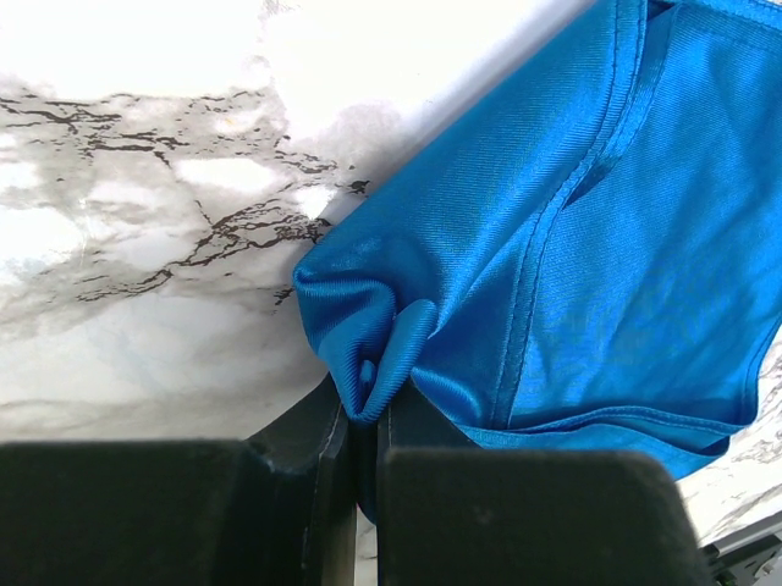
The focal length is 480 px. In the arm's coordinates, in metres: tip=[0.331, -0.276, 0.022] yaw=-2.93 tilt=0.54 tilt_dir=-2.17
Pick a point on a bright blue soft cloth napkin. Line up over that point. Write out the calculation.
Bright blue soft cloth napkin: pixel (566, 269)
Going straight down, the gripper lands at: (368, 351)
Error right in the picture ≈ 0.073 m
Error up in the picture ≈ 0.017 m
Picture right, in the arm's axes = (cos(yaw), sin(yaw)) = (cos(-2.93), sin(-2.93)) = (-0.978, -0.210)
Picture up, in the arm's axes = (-sin(yaw), cos(yaw)) = (0.210, -0.978)
Move = error right × picture right + error up × picture up = 0.073 × (-0.978, -0.210) + 0.017 × (0.210, -0.978) = (-0.068, -0.032) m
New position = tip + move = (0.331, -0.276) + (-0.068, -0.032) = (0.263, -0.308) m
Length of the move = √((-0.068)² + (-0.032)²) = 0.075 m
Lined up already (within 0.02 m)? 0.075 ≥ 0.02, so no
